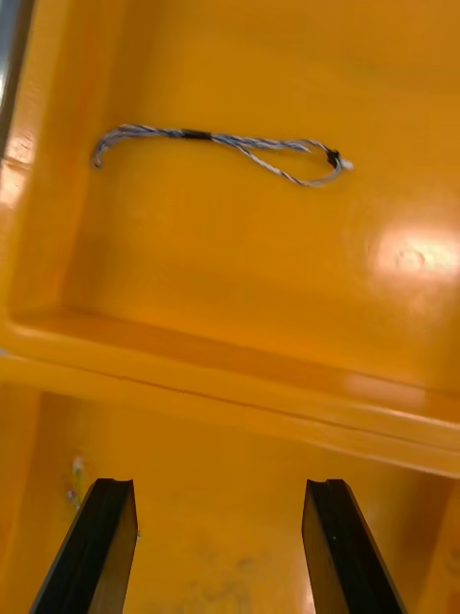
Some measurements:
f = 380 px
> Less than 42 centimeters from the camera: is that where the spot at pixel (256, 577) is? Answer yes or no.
yes
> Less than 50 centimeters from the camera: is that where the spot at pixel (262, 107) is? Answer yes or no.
yes
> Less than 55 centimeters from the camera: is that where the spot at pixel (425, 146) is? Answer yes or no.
yes
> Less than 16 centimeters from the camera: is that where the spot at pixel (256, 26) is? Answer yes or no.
no
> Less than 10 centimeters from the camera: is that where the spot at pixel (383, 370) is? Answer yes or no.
no
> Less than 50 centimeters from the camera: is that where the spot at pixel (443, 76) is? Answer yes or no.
yes
